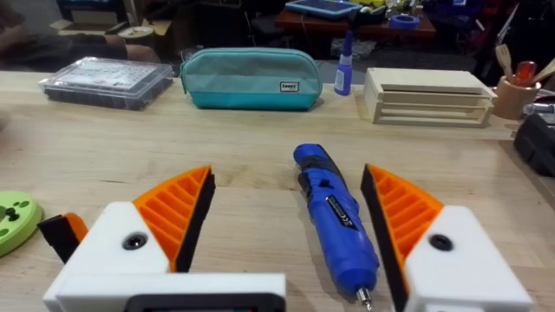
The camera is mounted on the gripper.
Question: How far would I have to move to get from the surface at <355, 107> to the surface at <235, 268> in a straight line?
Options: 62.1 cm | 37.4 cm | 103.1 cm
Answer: 37.4 cm

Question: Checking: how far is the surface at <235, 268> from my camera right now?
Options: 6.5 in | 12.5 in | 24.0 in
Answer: 12.5 in

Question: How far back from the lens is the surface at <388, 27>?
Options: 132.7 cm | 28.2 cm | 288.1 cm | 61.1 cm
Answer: 132.7 cm

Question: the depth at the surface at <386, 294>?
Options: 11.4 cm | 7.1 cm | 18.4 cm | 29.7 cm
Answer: 29.7 cm

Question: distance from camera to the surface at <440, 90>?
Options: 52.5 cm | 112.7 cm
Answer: 52.5 cm

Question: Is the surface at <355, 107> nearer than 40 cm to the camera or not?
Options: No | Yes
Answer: No

